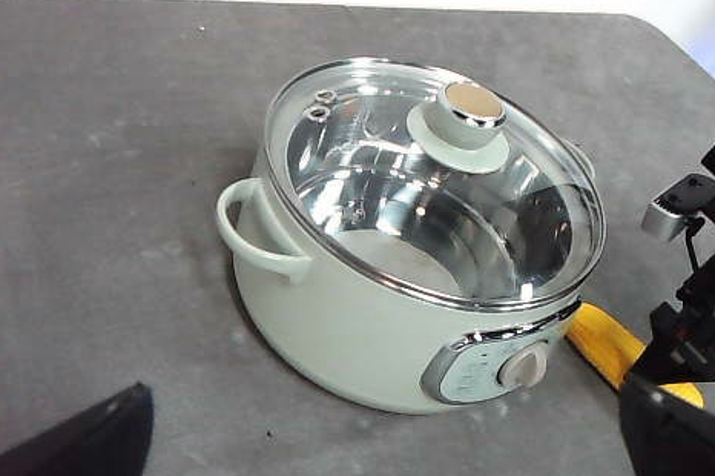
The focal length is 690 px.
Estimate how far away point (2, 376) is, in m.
0.43
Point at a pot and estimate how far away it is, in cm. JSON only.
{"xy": [415, 241], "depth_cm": 59.3}
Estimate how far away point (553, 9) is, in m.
1.06
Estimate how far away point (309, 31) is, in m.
0.80
